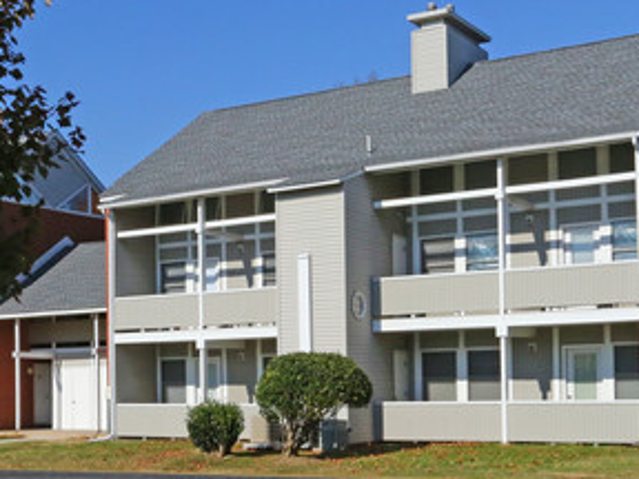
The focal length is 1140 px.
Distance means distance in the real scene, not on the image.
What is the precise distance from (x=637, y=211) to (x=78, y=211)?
23802 millimetres

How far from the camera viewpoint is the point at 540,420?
2554 centimetres

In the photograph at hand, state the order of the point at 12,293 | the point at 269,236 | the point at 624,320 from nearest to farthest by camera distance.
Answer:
the point at 12,293
the point at 624,320
the point at 269,236

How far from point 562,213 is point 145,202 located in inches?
448

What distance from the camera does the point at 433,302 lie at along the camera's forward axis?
27.2 m

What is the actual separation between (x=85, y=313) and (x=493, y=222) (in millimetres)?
13677

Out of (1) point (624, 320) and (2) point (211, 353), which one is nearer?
(1) point (624, 320)

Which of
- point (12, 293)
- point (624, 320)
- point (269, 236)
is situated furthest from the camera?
point (269, 236)

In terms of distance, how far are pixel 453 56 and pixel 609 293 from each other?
405 inches

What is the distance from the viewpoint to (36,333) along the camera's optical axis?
123ft

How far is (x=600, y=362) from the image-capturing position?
2645 centimetres

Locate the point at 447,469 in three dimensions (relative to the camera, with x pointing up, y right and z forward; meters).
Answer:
(-4.42, 2.45, 21.85)

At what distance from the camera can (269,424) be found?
2724cm

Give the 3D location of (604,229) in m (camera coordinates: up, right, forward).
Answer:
(0.22, 6.57, 26.63)

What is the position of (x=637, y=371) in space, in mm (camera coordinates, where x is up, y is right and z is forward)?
(-2986, 7167, 25875)

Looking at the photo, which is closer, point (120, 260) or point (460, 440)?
point (460, 440)

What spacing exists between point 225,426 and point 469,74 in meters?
13.0

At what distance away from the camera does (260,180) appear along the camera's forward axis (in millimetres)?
29459

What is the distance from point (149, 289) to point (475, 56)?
38.8ft

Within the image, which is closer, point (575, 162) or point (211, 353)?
point (575, 162)

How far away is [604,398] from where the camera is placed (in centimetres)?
2635

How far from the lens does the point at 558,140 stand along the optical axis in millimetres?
25400

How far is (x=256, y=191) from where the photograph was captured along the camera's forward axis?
102 ft
